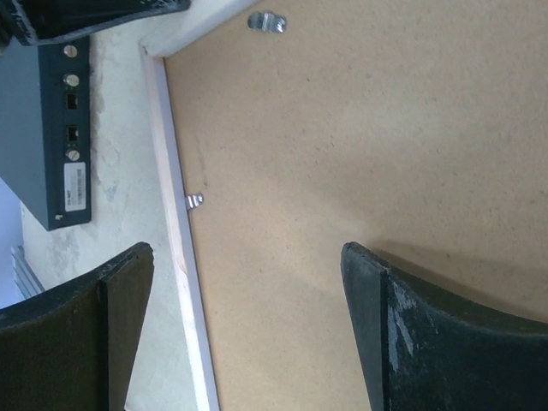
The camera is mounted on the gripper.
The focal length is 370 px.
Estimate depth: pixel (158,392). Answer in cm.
around 34.0cm
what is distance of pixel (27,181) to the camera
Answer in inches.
around 14.7in
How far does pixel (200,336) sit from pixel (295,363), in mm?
around 78mm
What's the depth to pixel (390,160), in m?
around 0.150m
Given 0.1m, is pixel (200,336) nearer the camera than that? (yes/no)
no
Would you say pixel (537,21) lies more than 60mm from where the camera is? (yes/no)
yes
